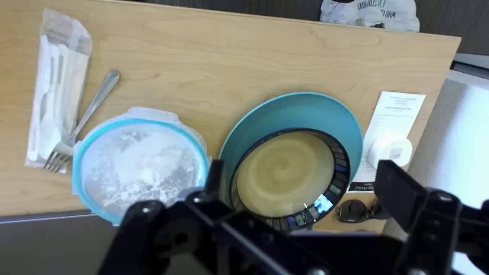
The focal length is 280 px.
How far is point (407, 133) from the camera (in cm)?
54.1
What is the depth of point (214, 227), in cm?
9.5
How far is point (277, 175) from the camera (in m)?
0.497
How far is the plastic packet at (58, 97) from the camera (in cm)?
36.3
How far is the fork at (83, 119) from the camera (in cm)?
40.0
